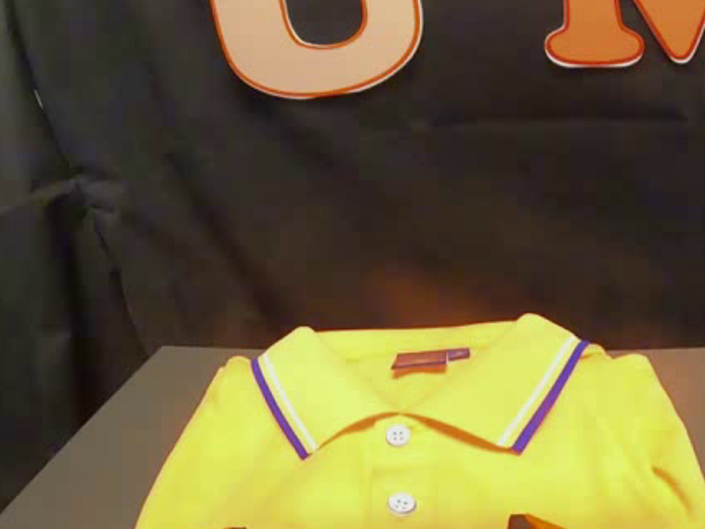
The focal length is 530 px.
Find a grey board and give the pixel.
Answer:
(79,495)

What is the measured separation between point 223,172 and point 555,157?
443 mm

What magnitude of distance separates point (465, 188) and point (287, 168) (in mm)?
235

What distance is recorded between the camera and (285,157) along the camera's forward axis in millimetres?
690

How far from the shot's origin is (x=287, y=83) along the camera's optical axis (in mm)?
639

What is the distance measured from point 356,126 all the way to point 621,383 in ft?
1.609

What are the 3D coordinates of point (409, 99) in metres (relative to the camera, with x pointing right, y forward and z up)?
(0.067, 0.615, 0.231)

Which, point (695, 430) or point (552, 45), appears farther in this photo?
point (552, 45)

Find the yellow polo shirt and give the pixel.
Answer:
(425, 495)

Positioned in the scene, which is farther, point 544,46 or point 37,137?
point 37,137

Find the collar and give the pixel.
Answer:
(417, 389)

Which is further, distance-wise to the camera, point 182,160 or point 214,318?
point 214,318

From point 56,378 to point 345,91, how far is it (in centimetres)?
61.1

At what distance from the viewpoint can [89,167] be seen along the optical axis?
28.00 inches

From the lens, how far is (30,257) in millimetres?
645

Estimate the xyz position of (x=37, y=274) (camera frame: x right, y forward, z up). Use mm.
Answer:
(-447, 656, -6)

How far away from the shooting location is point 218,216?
2.485 ft

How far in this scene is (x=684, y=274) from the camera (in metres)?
0.620

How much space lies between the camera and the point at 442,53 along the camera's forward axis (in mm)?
578

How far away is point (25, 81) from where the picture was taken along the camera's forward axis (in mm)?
617
